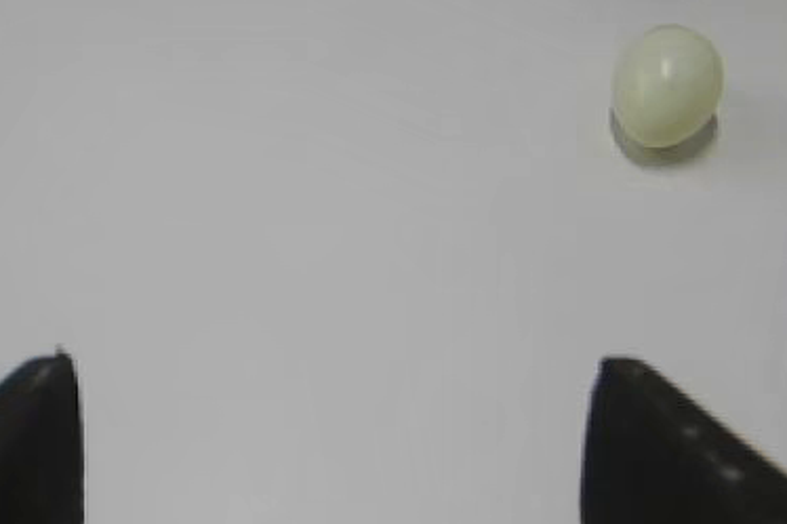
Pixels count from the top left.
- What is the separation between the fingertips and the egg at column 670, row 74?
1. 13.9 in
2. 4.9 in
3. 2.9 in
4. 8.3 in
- 1
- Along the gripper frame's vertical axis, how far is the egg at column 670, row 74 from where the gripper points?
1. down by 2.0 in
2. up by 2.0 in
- 1
